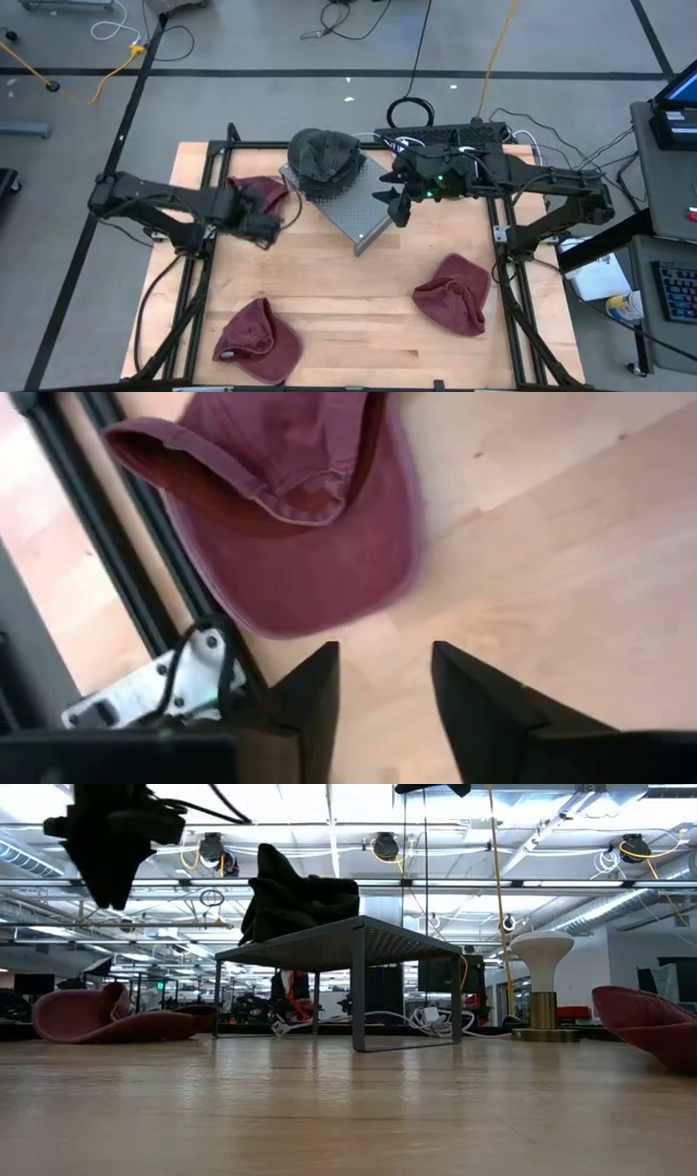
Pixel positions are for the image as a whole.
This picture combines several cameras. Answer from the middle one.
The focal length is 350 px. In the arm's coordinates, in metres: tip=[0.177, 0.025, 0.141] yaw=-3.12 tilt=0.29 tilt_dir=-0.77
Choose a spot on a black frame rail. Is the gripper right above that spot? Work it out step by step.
Black frame rail: at (131, 578)
Where the gripper would land: (409, 591)
Offset right in the picture ≈ -0.223 m
Offset up in the picture ≈ 0.006 m
Picture right, in the arm's axes = (cos(yaw), sin(yaw)) = (cos(-3.12), sin(-3.12)) = (-1.000, -0.022)
Picture up, in the arm's axes = (-sin(yaw), cos(yaw)) = (0.022, -1.000)
Move = offset right × picture right + offset up × picture up = -0.223 × (-1.000, -0.022) + 0.006 × (0.022, -1.000) = (0.223, -0.001) m
Target = tip + move = (0.177, 0.025) + (0.223, -0.001) = (0.400, 0.024) m
Distance to move = √(0.223² + (-0.001)²) = 0.223 m
Lined up (within 0.02 m)? 0.223 ≥ 0.02, so no
